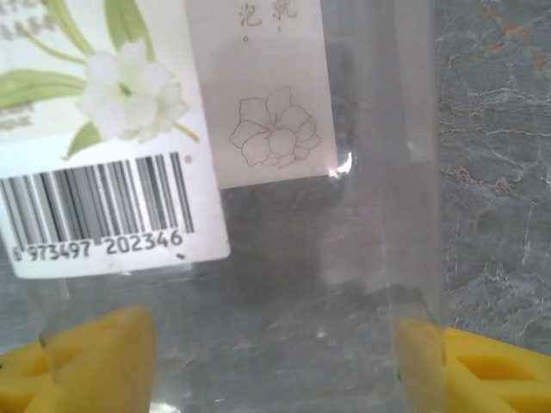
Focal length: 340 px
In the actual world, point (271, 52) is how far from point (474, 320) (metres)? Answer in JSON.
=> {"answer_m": 0.162}
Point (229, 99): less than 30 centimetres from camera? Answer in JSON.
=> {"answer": true}
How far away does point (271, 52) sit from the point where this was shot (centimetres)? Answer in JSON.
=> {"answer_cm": 15.2}
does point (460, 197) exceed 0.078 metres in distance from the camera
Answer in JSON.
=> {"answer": true}
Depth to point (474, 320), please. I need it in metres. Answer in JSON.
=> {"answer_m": 0.165}
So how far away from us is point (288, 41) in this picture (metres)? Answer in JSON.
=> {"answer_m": 0.155}
